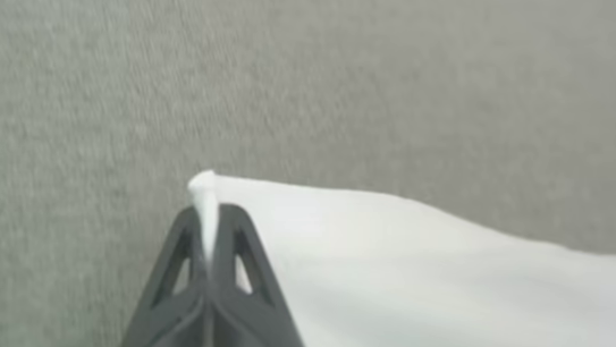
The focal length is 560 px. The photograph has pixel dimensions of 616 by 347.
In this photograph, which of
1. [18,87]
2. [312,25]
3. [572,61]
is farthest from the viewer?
[572,61]

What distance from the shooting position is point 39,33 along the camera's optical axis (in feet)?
0.504

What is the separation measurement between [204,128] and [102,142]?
29mm

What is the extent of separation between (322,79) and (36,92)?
0.090m

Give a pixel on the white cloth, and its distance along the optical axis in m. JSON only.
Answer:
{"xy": [439, 344], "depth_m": 0.137}

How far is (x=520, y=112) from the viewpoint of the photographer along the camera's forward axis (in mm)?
214

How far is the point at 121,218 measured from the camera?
12.9 cm

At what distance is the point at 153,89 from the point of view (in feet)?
0.513

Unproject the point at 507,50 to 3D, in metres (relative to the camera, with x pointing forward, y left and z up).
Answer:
(0.239, -0.078, 0.048)

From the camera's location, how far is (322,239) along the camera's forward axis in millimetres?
143

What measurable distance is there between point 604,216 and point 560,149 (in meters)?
0.027

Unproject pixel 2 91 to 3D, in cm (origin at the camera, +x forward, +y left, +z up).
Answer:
(13.7, 8.1, 2.3)

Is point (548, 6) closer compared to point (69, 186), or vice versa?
point (69, 186)

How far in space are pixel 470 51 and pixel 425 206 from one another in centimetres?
8.7

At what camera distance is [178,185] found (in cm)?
14.0

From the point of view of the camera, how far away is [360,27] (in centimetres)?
21.3

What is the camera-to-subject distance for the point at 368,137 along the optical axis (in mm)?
177

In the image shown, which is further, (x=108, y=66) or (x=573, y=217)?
(x=573, y=217)
